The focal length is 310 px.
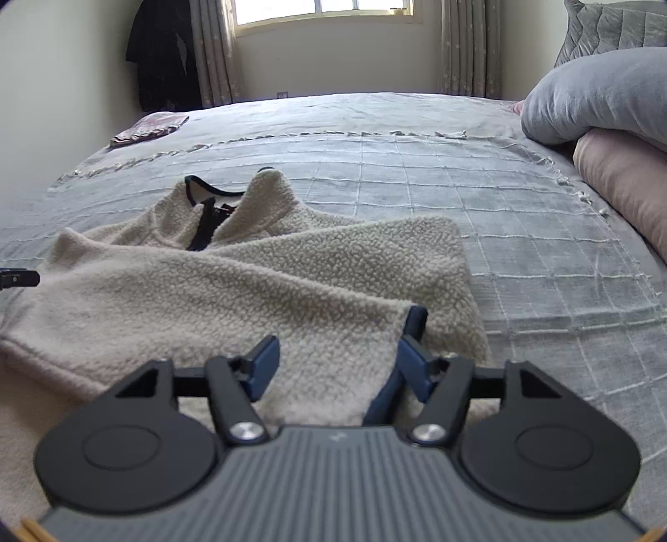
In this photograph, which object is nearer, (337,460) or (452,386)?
(337,460)

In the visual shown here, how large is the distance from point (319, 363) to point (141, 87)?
2424 millimetres

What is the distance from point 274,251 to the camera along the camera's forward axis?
0.26m

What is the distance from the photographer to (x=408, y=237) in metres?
0.25

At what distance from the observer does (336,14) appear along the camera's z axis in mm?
1679

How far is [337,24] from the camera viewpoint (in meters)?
1.69

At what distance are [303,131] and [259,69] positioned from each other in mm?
1736

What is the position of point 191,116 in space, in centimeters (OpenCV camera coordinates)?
(-63.4, -66.5, 112.3)

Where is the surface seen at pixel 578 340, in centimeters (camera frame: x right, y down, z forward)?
(20.7, 6.2, 20.1)

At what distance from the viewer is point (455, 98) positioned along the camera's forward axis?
3.489ft

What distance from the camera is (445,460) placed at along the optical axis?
0.05m

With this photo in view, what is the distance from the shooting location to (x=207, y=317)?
19.3 centimetres

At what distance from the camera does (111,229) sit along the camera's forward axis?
1.190 ft

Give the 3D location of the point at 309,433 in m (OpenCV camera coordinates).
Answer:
(-0.006, 0.033, 0.056)

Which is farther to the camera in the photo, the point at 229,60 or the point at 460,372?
the point at 229,60

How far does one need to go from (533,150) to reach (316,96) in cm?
91.5

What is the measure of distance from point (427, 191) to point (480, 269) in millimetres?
172

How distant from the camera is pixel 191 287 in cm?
21.9

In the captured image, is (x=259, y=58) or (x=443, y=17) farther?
(x=259, y=58)

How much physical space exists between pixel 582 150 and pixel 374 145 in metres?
0.42

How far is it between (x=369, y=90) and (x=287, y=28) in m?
0.77

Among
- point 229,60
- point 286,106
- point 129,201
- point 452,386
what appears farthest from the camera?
point 229,60

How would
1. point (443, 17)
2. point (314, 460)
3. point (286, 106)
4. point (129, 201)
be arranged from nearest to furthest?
point (314, 460) → point (129, 201) → point (286, 106) → point (443, 17)
